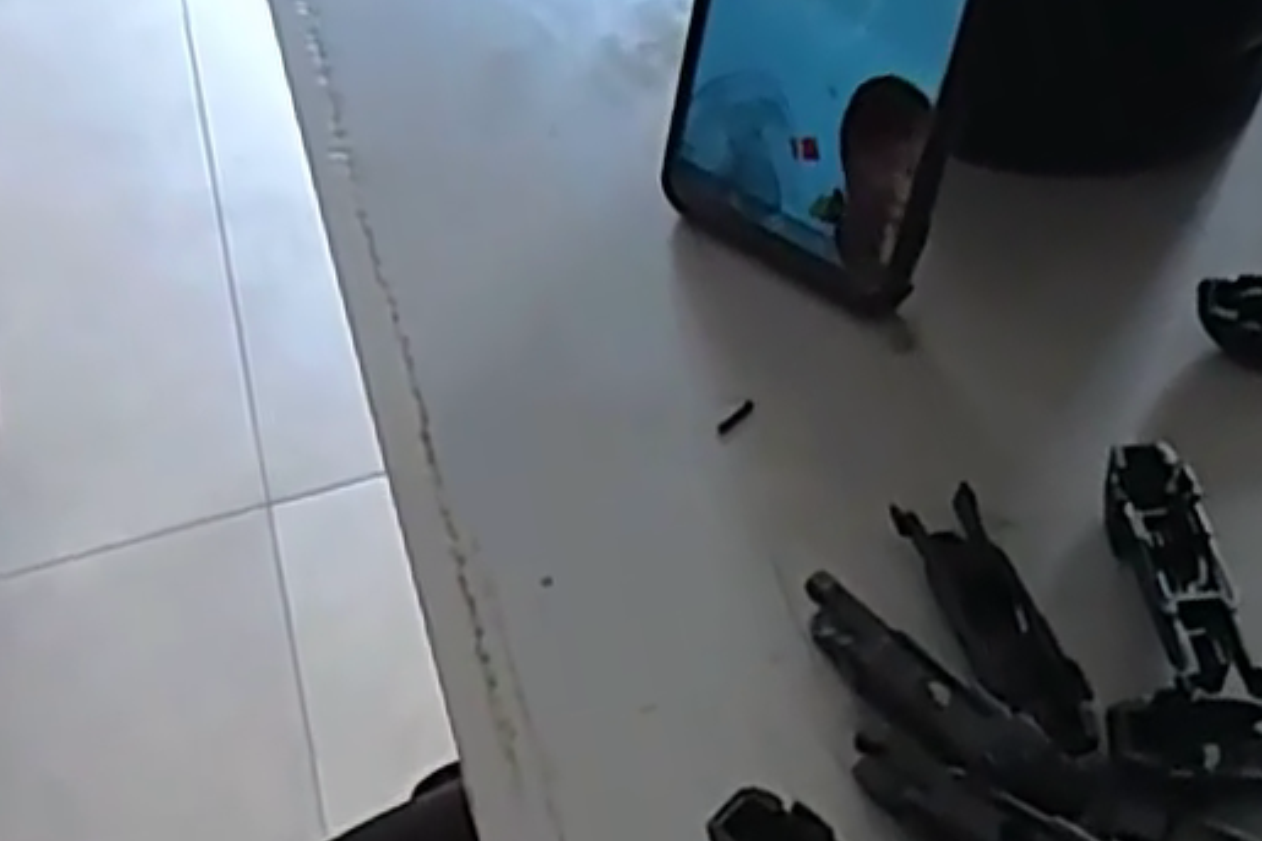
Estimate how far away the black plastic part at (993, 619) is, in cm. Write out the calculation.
Edge pixels: (953, 504), (1098, 746)
Real span ≈ 6.3 cm
Span in pixels = √((1098 − 953)² + (746 − 504)²) = 282 px
Focal length ≈ 1490 px
Distance = focal length × real span / span in pixels = 1490 × 6.3 / 282 = 33.3 cm
